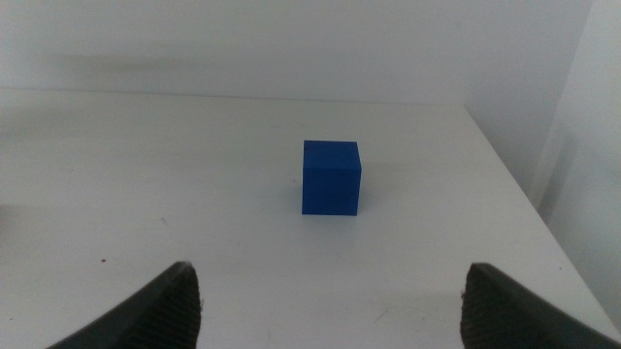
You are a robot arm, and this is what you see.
Side to side, the width of the blue cube seen at (333, 168) is about 5.0 centimetres.
